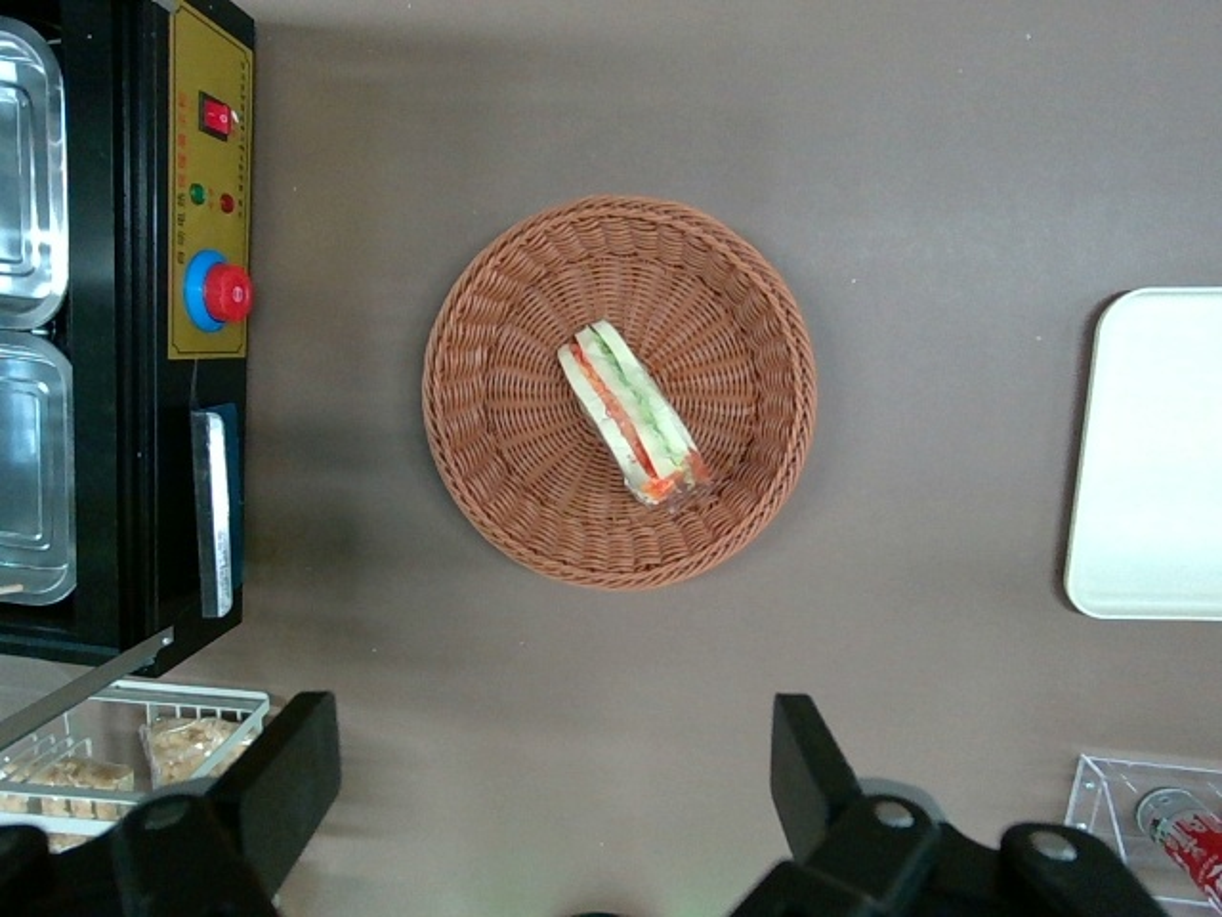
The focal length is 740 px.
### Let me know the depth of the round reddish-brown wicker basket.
about 572mm

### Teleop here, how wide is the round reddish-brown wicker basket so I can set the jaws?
about 291mm

